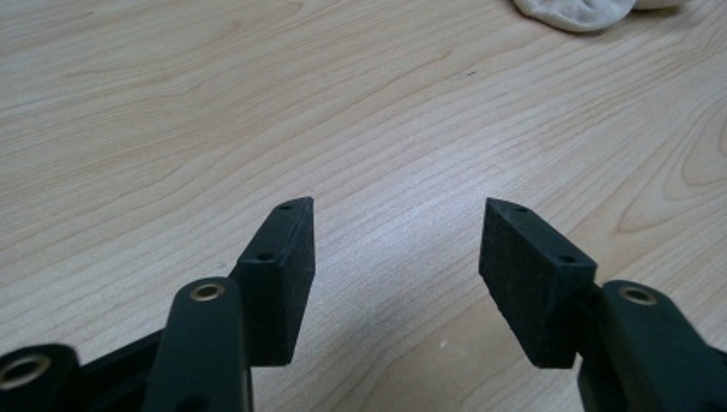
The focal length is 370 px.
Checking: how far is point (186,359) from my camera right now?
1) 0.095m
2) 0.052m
2)
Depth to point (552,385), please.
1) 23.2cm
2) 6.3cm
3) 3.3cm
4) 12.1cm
4)
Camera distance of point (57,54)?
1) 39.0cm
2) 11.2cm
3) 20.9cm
3)
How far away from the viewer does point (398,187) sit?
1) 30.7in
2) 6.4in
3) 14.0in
2)
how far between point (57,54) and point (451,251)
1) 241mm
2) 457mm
1)
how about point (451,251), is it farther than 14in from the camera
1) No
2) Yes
1)
